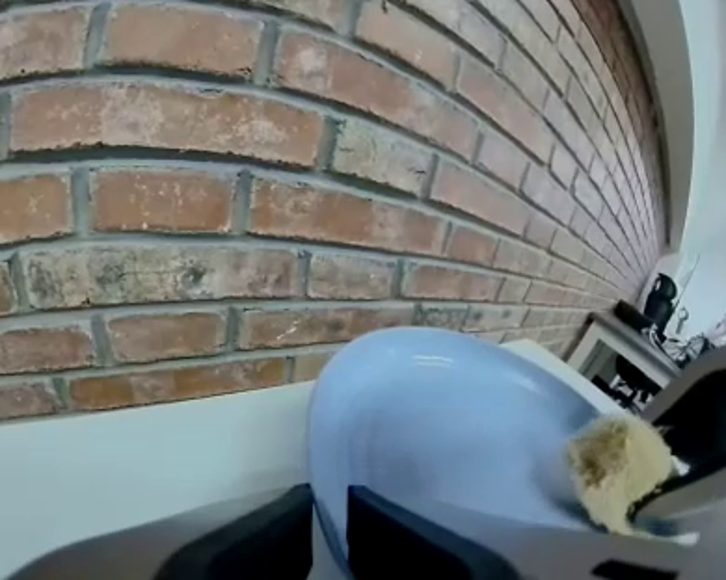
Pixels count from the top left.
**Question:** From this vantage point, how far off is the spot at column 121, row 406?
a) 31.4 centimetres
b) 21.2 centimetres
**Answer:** b

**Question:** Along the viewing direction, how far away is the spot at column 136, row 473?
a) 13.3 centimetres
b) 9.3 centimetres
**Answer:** b

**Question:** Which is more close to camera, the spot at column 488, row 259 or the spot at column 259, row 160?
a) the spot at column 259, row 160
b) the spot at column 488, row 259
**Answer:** a

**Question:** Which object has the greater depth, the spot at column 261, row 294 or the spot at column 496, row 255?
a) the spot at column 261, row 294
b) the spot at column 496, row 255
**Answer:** b

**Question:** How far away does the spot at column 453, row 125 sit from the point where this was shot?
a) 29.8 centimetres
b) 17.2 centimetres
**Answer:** a

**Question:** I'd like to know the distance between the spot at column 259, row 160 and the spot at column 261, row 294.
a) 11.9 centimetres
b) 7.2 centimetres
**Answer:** a

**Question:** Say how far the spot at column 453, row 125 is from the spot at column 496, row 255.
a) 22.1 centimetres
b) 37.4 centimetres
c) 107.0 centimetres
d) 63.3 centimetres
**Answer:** a

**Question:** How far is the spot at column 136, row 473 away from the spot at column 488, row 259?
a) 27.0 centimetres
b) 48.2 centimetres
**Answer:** b

